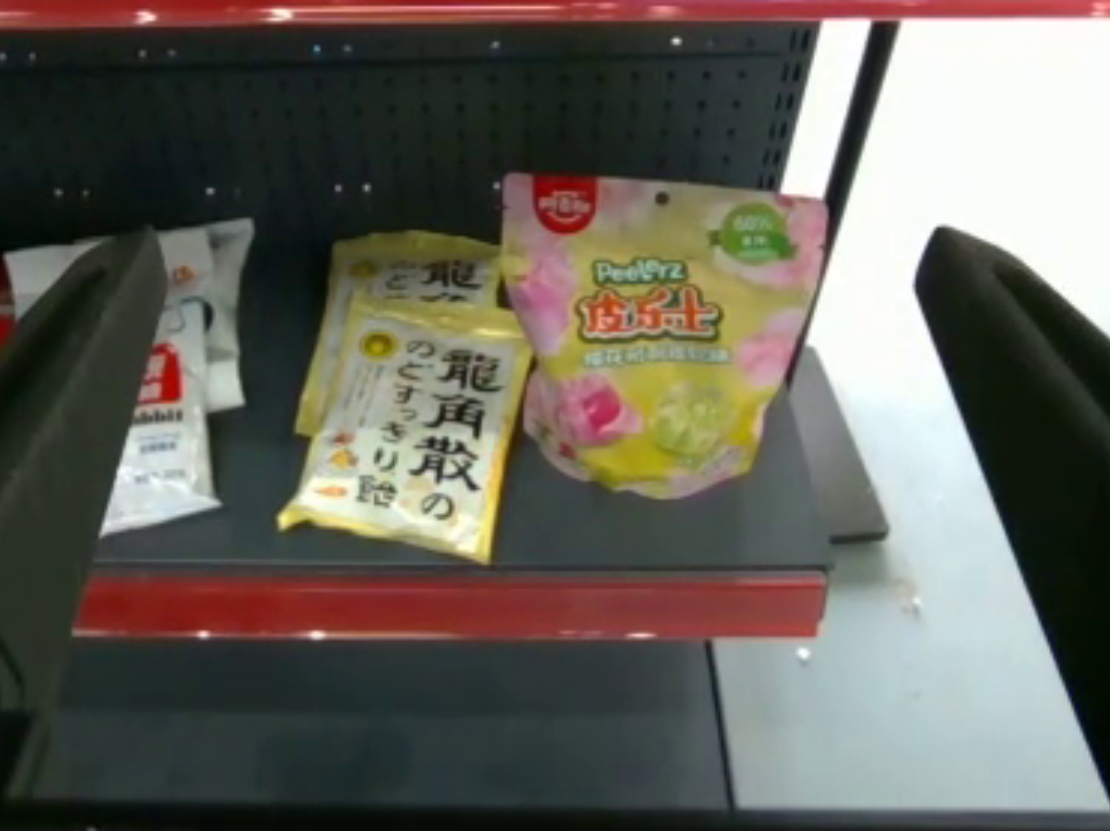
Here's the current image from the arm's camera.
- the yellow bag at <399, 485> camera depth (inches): 24
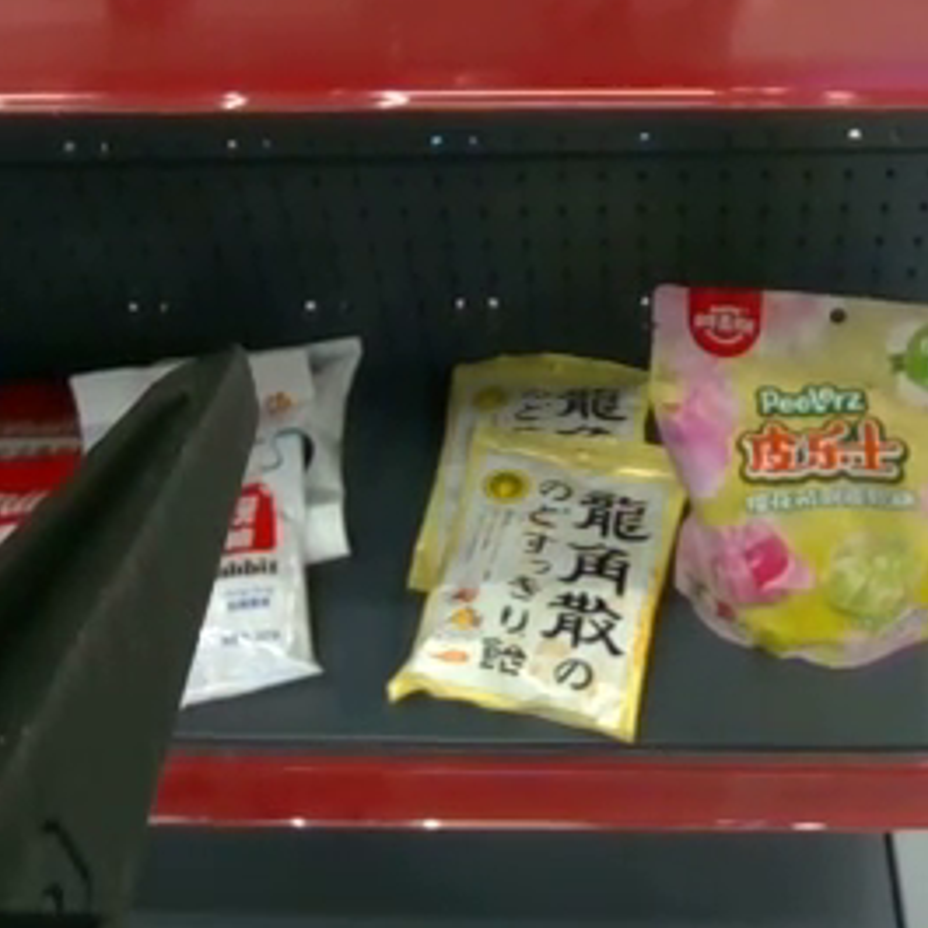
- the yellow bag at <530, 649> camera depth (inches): 24
